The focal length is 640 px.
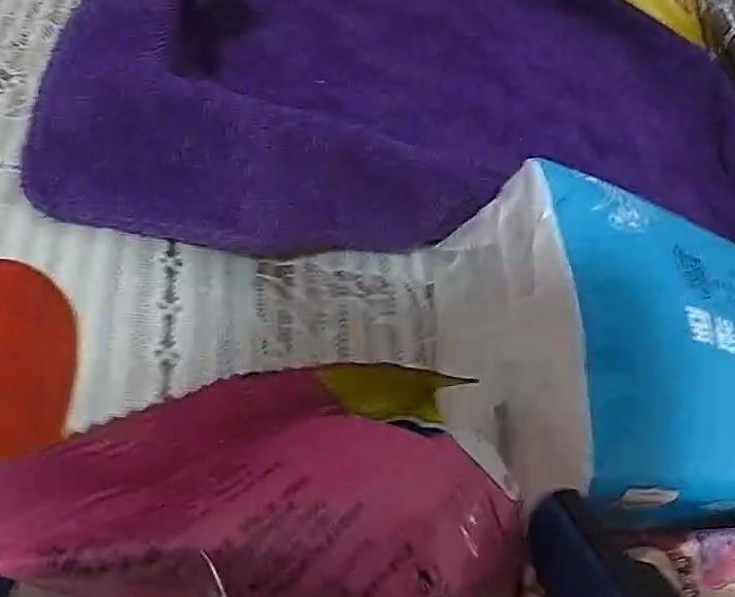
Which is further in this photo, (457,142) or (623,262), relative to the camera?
(457,142)

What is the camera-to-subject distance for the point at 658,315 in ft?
0.458

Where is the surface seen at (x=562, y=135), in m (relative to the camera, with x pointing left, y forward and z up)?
(-0.090, 0.271, 0.073)

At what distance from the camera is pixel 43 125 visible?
0.481 feet

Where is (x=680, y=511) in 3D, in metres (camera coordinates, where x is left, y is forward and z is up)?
(-0.077, 0.133, -0.050)

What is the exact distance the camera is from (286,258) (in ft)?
0.579

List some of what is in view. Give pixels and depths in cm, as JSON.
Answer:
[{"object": "blue tissue pack", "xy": [692, 344], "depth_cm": 14.1}, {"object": "magenta foil snack bag", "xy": [270, 560], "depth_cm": 7.7}]

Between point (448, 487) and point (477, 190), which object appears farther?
point (477, 190)

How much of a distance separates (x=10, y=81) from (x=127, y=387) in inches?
4.29

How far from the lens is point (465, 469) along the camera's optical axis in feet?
0.332

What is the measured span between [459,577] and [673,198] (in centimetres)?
26.1

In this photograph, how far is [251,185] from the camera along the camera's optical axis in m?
0.155

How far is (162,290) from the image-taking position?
0.511ft

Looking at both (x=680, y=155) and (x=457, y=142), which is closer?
(x=457, y=142)

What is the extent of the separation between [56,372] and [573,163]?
220 mm

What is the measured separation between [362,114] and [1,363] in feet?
0.479

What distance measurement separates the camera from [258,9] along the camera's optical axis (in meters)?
0.227

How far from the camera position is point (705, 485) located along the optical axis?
12.8 centimetres
